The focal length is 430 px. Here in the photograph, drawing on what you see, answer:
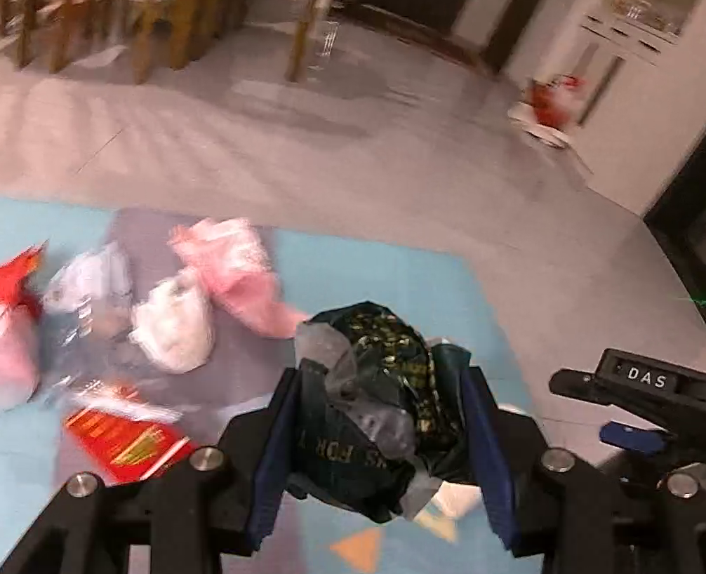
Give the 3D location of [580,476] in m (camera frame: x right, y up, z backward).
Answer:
(0.041, -0.036, -0.066)

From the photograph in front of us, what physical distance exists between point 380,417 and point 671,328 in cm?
168.5

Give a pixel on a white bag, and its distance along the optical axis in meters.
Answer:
(173, 329), 0.271 meters

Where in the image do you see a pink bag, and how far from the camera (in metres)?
(236, 269), 0.318 metres

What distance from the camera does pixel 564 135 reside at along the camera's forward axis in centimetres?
222.4

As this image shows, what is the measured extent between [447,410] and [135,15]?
2382 mm

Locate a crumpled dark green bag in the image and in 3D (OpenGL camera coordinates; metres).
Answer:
(391, 382), at (0.009, -0.024, -0.105)

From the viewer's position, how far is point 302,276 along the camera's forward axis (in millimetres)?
407

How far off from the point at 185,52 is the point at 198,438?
1.517m

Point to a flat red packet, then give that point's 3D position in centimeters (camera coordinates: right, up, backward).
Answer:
[121,441], at (-14.4, -9.6, -22.7)

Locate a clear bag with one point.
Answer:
[89,283]

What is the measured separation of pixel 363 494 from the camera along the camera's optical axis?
98 millimetres

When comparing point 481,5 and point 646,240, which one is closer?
point 646,240

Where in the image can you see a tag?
(643, 375)

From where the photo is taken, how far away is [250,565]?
221 millimetres

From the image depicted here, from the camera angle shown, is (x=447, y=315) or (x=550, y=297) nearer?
(x=447, y=315)

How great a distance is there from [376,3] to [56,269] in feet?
13.973

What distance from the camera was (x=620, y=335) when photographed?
1.128m

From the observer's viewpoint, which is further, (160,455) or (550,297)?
(550,297)

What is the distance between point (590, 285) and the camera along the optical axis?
1.259m

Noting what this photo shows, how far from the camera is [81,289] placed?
0.860 feet

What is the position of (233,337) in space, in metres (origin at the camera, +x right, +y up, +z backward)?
(-0.095, -0.040, -0.332)

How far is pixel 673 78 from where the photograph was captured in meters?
1.502
